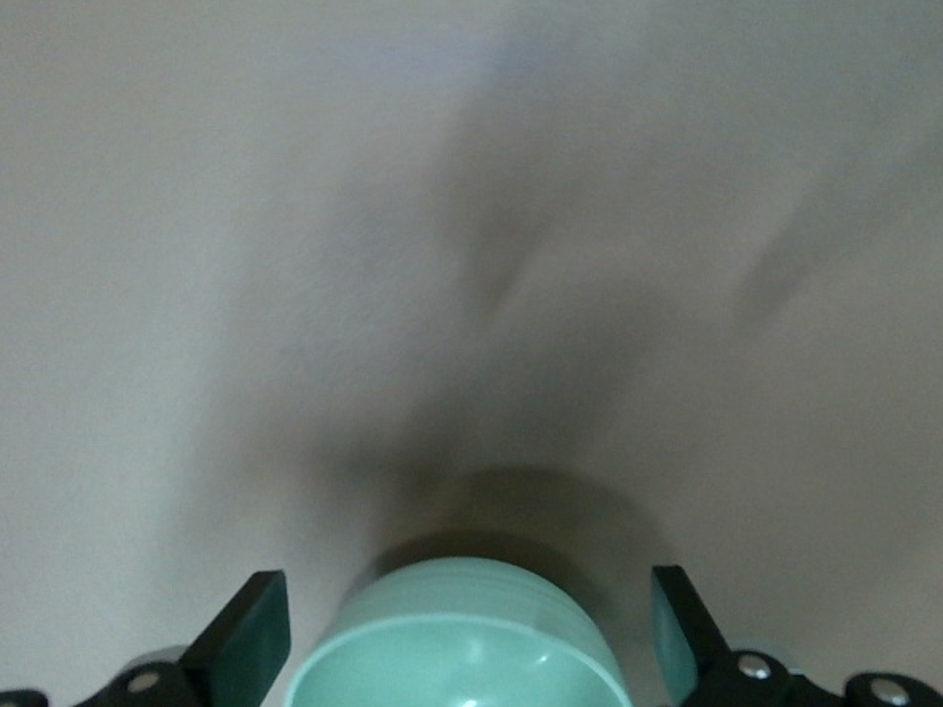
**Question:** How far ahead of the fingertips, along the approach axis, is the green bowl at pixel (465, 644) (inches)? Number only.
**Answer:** 3.4

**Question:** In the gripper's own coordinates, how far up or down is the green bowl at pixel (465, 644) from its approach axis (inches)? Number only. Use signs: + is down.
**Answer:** 2.9

